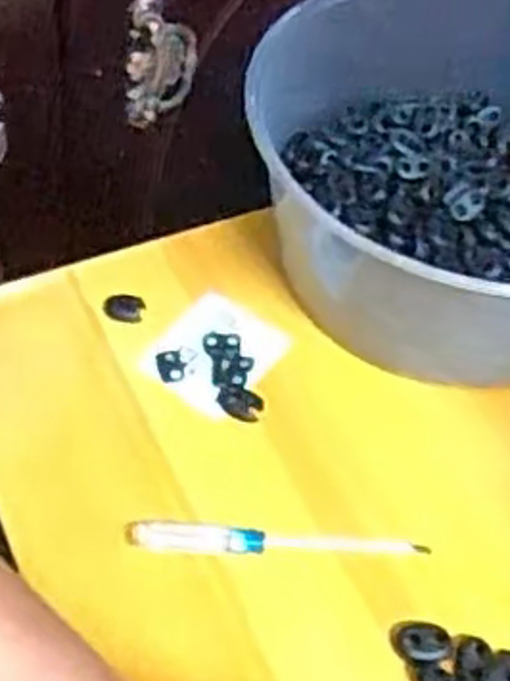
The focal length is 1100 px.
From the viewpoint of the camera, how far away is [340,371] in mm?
532

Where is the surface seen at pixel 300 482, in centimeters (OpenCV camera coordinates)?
(1.9, 6.0, 49.1)

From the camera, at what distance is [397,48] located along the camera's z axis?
59.5 cm

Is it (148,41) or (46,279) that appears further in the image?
(148,41)

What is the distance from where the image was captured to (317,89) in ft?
1.92

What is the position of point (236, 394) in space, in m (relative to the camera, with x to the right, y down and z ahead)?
(-0.009, 0.024, 0.515)

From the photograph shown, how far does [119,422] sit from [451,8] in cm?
28.7

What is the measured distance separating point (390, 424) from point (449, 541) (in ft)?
0.20

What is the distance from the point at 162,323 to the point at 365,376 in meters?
0.10

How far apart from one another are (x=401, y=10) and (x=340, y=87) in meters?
0.05

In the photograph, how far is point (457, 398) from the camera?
531 millimetres

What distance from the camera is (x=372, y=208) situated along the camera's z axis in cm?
54.3

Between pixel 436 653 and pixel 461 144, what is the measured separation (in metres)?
0.27

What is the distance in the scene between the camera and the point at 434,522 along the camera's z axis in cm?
48.3

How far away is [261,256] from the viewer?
0.56 meters

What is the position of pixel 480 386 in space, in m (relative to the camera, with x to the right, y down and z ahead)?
(0.106, 0.020, 0.532)

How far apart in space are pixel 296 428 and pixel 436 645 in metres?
0.11

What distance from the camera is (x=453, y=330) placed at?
1.706 ft

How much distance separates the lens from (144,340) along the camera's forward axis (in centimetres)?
53.2
